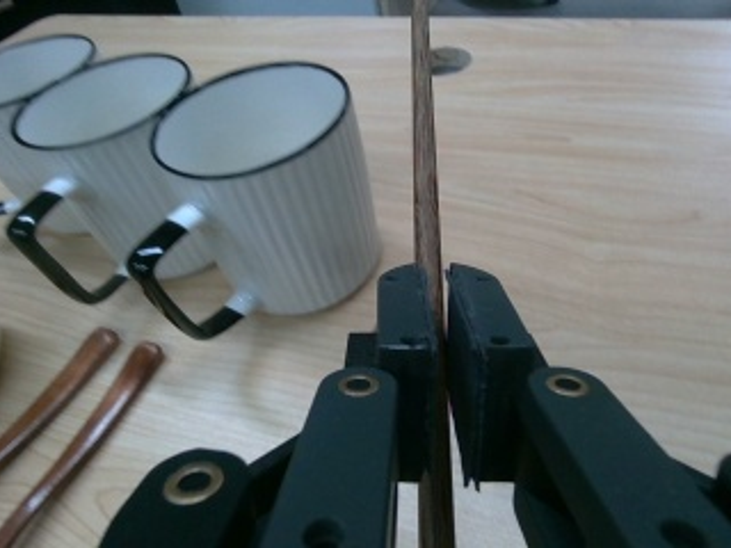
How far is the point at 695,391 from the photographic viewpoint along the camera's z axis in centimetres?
19.7

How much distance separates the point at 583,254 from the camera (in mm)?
253

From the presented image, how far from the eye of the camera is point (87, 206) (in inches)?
9.53

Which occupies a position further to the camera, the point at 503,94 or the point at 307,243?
the point at 503,94

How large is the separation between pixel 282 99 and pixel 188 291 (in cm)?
11.9

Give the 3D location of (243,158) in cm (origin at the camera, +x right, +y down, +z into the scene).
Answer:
(-6.3, -6.0, 26.1)

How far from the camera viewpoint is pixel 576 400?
0.064m

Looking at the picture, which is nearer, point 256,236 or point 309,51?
point 256,236

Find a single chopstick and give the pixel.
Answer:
(428, 172)

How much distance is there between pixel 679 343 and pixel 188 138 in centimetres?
24.2

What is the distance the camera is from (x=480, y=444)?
0.077 metres

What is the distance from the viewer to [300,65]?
9.36 inches

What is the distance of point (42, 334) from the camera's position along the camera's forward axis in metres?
0.284

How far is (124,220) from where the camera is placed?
25.0 cm

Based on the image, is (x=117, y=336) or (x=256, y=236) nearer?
(x=256, y=236)

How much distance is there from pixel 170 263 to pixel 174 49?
34.6 cm

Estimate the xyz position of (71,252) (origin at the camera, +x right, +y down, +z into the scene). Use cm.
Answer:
(-18.9, -1.4, 32.8)

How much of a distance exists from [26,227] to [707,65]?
43.6 centimetres
